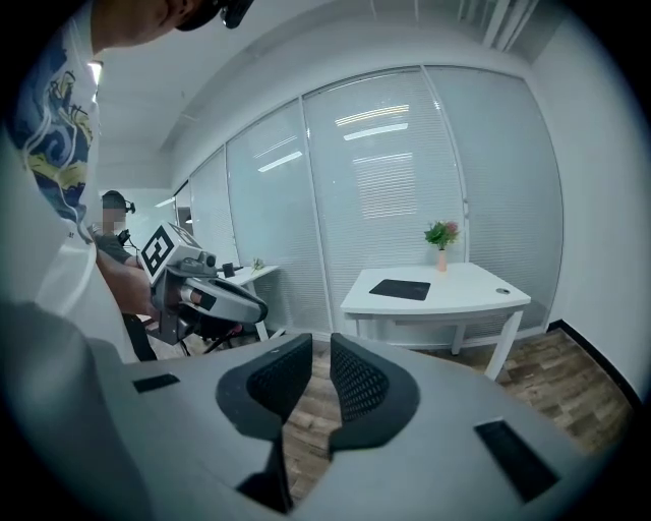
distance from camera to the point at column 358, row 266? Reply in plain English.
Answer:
Around 1.2 m.
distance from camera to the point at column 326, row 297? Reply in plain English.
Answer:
Around 1.4 m.
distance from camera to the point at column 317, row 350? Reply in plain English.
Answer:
Around 1.4 m.
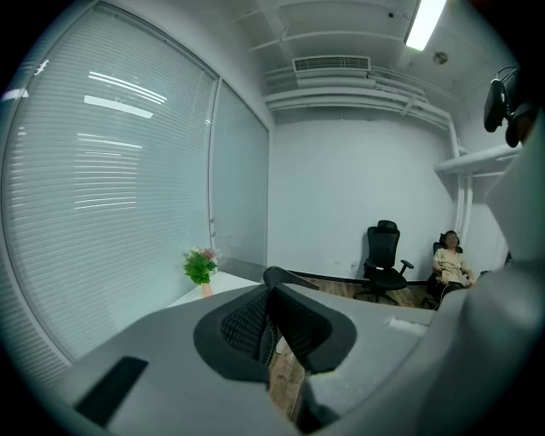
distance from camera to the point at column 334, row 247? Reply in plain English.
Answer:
Around 1.9 m.
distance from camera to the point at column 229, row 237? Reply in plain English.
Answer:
Around 1.1 m.
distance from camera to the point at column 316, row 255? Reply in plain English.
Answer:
Around 2.0 m.
